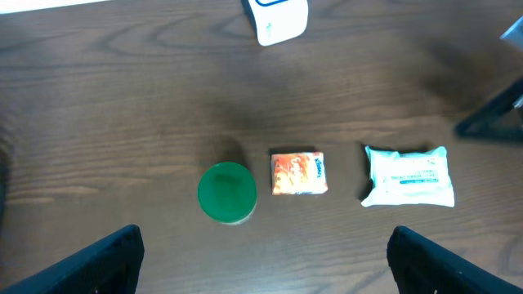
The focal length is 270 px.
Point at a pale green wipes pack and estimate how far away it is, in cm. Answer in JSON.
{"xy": [409, 175], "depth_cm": 36.0}
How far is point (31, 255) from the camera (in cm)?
33.8
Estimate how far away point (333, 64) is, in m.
0.442
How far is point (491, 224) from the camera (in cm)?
36.8
